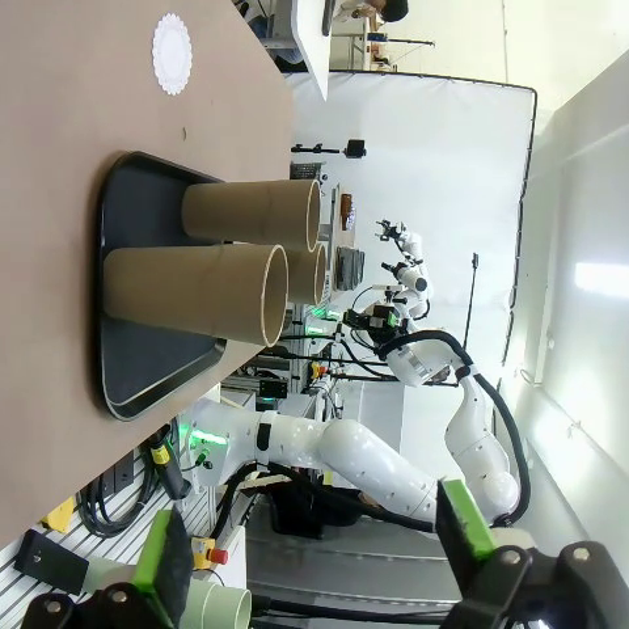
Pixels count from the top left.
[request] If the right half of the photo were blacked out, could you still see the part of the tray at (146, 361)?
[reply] yes
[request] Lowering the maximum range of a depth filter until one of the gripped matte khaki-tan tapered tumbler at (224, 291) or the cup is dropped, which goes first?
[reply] the cup
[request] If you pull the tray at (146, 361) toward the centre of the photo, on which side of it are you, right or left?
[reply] right
